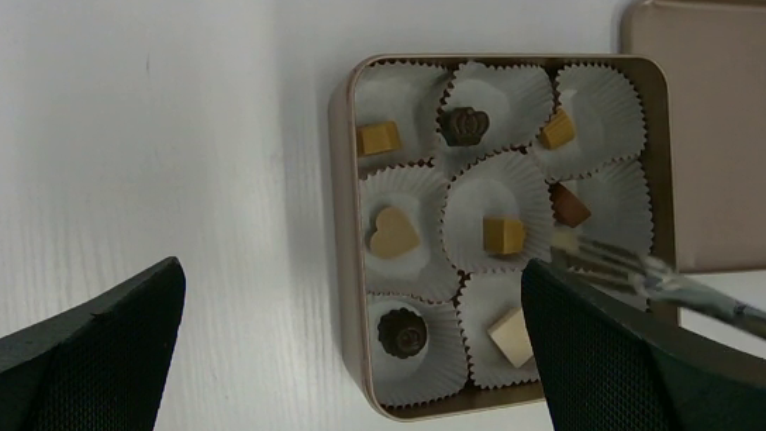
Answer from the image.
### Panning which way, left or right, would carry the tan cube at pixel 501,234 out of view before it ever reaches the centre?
left

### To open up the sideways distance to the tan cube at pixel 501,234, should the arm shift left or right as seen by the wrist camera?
left

